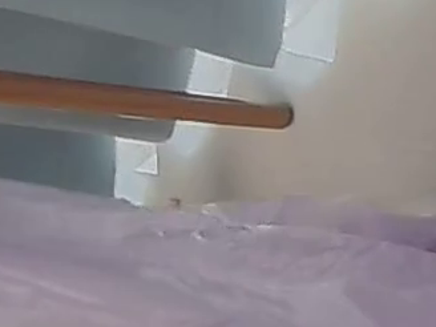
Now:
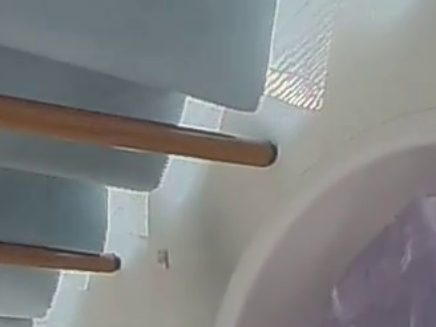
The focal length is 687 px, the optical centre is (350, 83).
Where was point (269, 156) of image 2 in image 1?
[285, 118]
